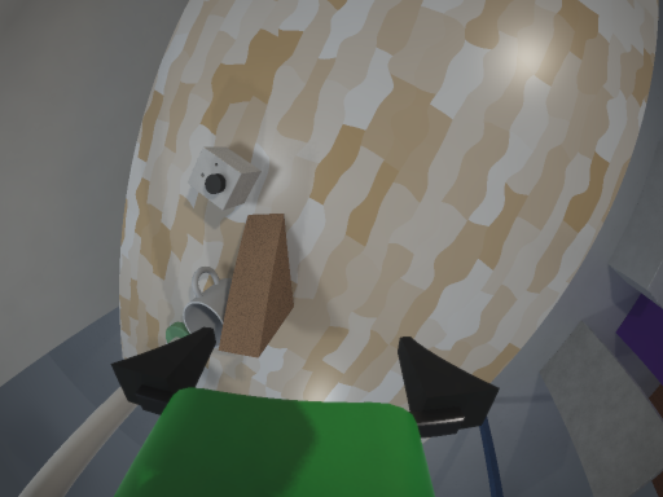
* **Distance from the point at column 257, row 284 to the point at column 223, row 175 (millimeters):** 144
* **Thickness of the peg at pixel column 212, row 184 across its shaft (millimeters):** 25
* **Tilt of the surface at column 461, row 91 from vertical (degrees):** 90
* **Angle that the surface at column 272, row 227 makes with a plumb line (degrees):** 48
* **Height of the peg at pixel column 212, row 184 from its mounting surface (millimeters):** 12
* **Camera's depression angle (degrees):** 69
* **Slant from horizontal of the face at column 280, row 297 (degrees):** 90
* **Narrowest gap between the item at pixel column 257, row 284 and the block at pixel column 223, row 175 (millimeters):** 17
